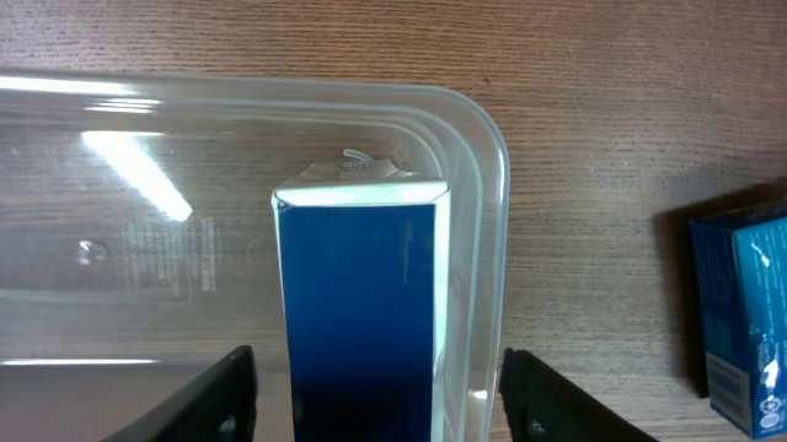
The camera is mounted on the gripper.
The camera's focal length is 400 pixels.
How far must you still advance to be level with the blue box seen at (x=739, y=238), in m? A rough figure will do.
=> 0.08 m
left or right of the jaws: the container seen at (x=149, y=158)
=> left
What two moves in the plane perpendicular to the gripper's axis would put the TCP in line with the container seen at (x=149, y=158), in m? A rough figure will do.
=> 0.11 m to the left; 0.02 m up
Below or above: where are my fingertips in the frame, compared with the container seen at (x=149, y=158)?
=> below
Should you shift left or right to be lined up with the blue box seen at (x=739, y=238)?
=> right
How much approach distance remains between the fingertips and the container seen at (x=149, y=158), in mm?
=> 101 mm
